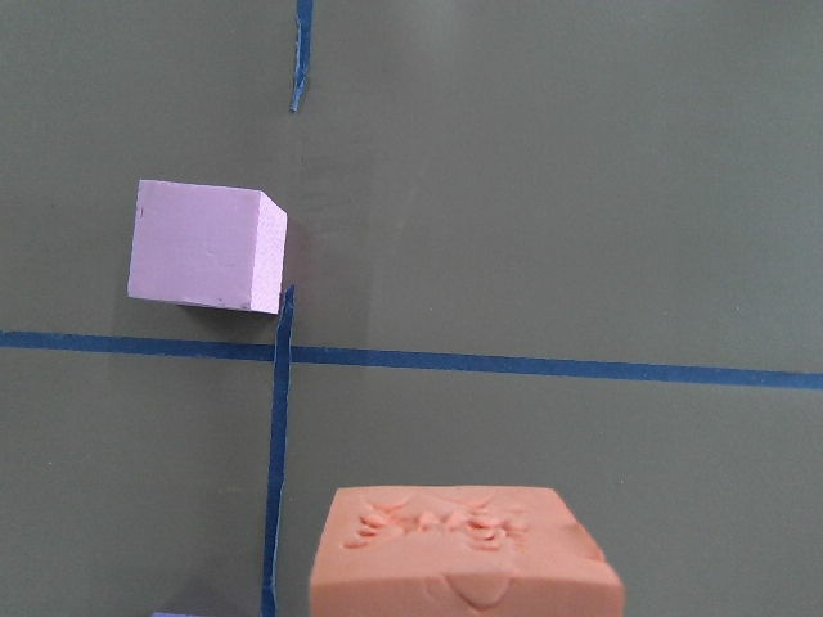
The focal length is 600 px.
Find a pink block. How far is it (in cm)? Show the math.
Pixel: (210, 243)
Edges: (134, 238), (282, 253)
Apparent size = √((282 − 134)² + (253 − 238)²) = 149 px
Actual size ≈ 7.7 cm
Depth = focal length × actual size ÷ apparent size = 600 × 7.7 ÷ 149 = 31.0 cm
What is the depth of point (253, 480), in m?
0.348
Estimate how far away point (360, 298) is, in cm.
35.3
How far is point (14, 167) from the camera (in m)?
0.356
